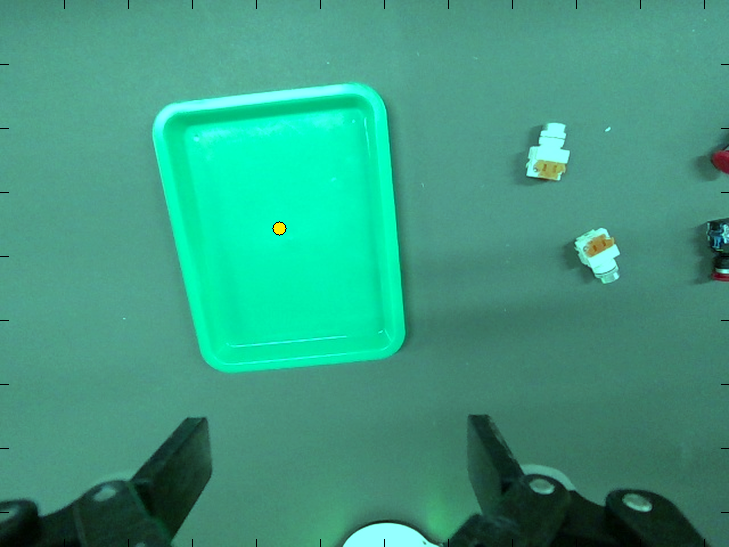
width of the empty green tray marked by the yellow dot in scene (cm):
26.2
